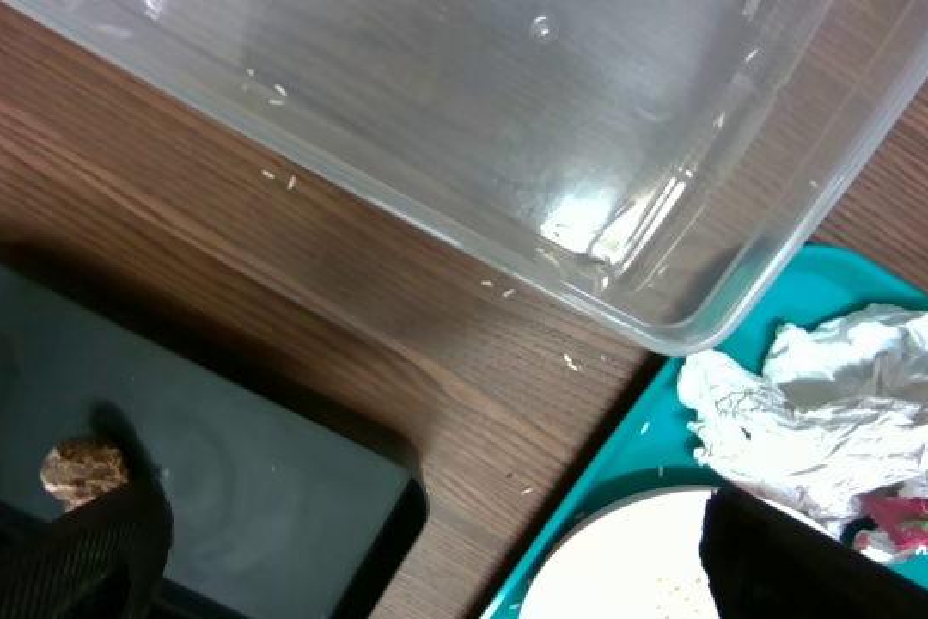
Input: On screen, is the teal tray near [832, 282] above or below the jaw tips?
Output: above
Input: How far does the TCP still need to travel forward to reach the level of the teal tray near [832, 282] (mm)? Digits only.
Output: 173
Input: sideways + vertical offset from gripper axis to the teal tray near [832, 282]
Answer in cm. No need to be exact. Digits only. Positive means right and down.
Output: (19, 3)
